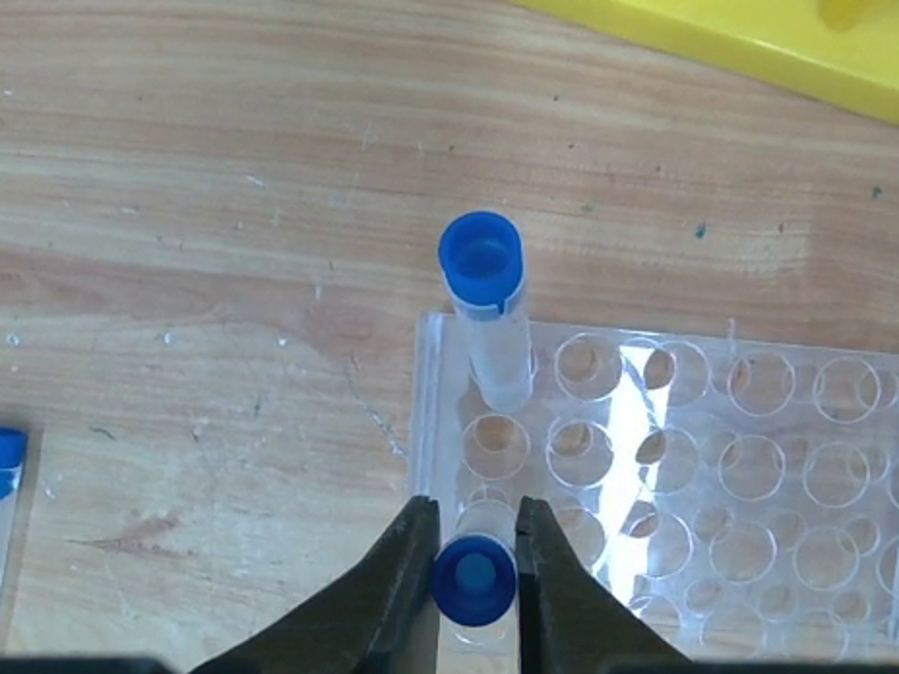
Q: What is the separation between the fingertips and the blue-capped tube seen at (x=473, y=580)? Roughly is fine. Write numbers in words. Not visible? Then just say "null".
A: Three centimetres.
